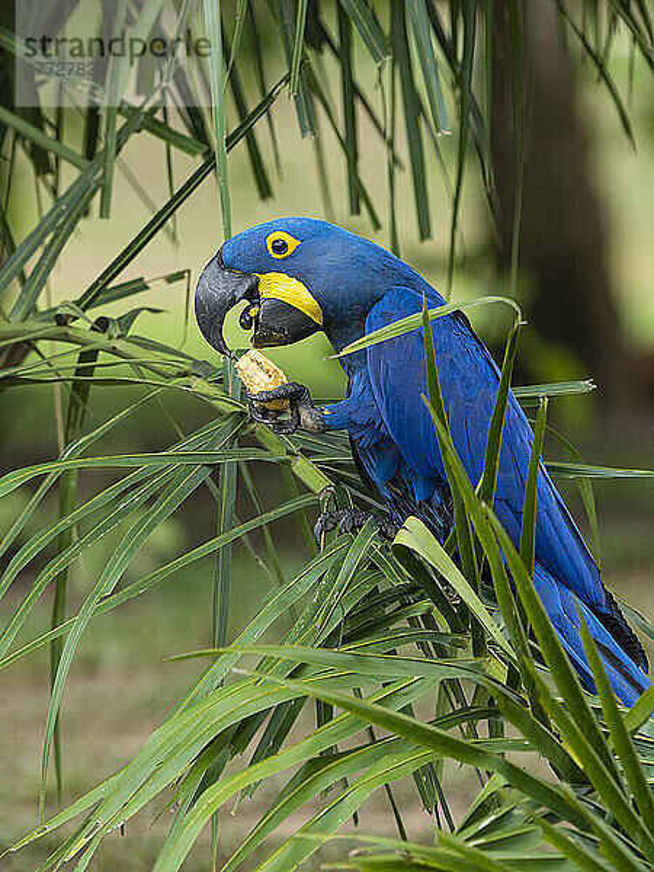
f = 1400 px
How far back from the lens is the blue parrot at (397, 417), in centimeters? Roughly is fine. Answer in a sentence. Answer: In this image, the depth of the blue parrot at (397, 417) is roughly 119 cm.
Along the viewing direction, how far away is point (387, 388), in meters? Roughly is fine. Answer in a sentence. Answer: The depth of point (387, 388) is 1.19 m.
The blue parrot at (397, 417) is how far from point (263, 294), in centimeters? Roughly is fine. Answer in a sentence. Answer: distance from point (263, 294) to the blue parrot at (397, 417) is roughly 17 cm
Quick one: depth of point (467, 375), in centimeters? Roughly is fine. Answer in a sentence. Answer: Point (467, 375) sits 119 cm from the camera.
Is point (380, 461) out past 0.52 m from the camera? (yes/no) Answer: Yes
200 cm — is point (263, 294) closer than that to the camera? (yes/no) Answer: Yes
